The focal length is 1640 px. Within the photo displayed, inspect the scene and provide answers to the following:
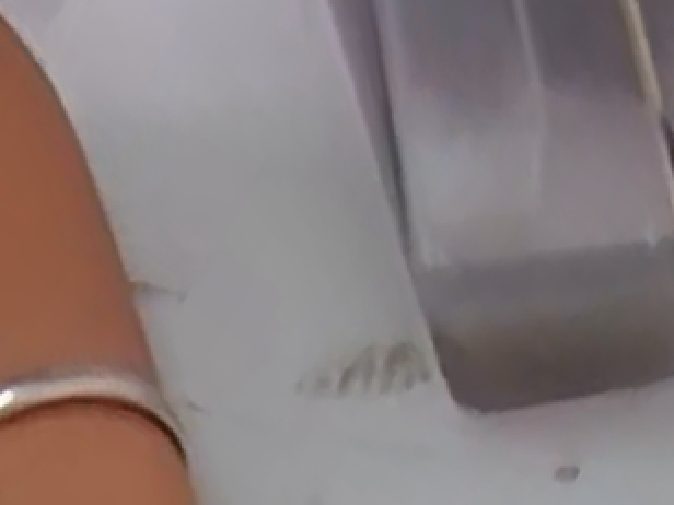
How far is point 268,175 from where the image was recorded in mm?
402

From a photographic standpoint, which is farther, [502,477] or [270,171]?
[270,171]

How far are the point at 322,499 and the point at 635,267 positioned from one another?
8.1cm

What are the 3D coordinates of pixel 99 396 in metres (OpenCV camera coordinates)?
(-0.043, 0.026, 0.299)

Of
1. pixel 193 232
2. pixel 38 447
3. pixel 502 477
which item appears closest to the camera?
pixel 38 447

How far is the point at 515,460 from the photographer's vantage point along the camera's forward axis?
1.156 ft

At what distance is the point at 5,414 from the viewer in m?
0.293

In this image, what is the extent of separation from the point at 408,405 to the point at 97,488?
9.1 cm

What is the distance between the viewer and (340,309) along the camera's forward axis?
37.4 cm

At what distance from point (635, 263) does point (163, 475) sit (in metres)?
0.107

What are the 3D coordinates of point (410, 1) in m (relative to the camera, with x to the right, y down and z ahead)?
(0.018, -0.060, 0.390)

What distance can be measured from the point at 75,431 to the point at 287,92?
0.496 feet

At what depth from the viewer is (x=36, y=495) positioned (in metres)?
0.285

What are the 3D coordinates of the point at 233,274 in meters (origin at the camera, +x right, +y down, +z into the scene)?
(-0.024, 0.005, 0.380)

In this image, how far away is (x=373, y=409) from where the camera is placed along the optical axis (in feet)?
1.178

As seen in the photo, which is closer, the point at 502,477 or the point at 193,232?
the point at 502,477

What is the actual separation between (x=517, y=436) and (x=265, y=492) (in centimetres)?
5.7

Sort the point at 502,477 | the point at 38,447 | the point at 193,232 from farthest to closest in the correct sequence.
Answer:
the point at 193,232 > the point at 502,477 > the point at 38,447

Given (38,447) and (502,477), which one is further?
(502,477)

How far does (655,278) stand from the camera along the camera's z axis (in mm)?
334

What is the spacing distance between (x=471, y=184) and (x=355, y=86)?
7.6 cm

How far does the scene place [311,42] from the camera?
43.4cm

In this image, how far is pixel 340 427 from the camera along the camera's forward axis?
0.356 meters
